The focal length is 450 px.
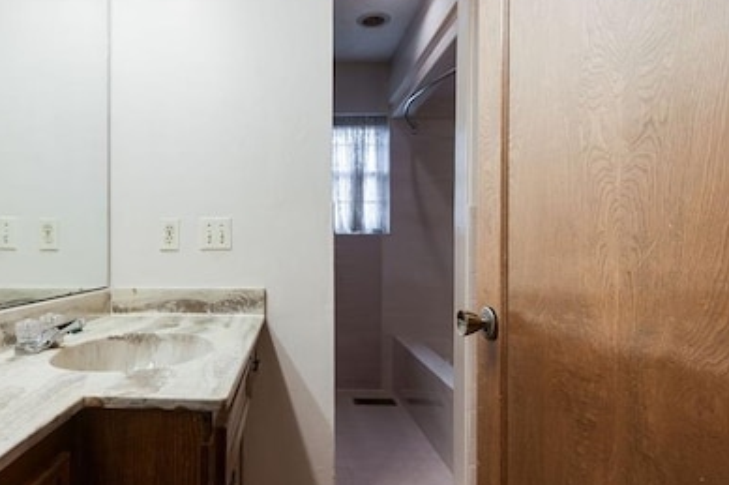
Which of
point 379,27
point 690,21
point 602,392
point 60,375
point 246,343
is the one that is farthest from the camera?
point 379,27

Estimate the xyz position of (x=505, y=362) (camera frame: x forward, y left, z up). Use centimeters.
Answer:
(92, -25, -23)

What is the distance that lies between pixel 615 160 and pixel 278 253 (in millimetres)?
1188

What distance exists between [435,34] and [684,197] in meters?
2.13

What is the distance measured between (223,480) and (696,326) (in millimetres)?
728

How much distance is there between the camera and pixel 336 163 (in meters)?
3.49

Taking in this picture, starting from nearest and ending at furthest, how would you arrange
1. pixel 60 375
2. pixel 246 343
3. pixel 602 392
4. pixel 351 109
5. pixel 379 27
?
1. pixel 602 392
2. pixel 60 375
3. pixel 246 343
4. pixel 379 27
5. pixel 351 109

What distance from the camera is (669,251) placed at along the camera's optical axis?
60 centimetres

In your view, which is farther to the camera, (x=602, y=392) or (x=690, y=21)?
(x=602, y=392)

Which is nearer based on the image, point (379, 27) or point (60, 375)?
point (60, 375)

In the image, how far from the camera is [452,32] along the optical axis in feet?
7.64

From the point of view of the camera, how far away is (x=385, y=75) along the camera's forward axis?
356cm

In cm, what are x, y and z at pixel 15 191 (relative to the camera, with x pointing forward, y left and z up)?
(120, 106, 15)

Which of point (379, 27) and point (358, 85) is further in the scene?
point (358, 85)

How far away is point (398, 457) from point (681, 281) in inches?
85.3

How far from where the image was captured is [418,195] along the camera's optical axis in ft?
11.7

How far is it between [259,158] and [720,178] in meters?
1.36

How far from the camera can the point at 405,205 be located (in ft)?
11.6

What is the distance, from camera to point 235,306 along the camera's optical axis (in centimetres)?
161

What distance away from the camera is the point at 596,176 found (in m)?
0.71

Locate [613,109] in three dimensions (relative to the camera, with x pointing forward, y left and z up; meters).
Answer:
(0.68, -0.32, 0.18)

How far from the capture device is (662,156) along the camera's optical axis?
0.61 m

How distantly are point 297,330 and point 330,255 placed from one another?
12.0 inches
